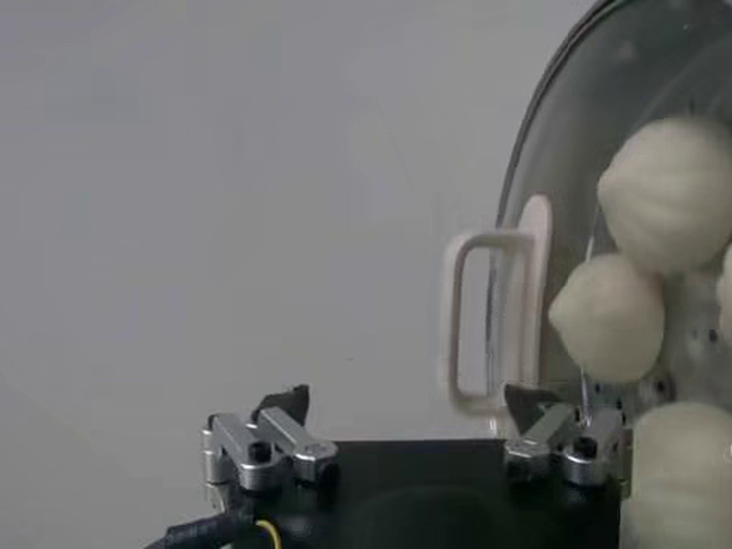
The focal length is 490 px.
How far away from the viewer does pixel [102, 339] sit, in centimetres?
54.5 centimetres
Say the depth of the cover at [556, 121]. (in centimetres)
29.8 centimetres
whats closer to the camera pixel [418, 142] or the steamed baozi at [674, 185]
the steamed baozi at [674, 185]
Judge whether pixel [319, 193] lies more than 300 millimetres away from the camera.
yes
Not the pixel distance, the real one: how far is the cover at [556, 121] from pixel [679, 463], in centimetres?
20.0 centimetres
